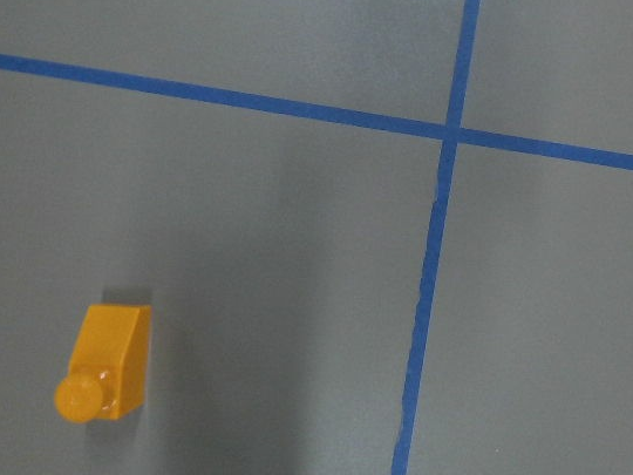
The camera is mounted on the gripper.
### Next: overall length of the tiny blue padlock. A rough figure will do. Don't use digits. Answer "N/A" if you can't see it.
N/A

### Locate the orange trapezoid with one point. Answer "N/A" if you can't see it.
(104, 364)

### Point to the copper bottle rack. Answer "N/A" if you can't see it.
N/A

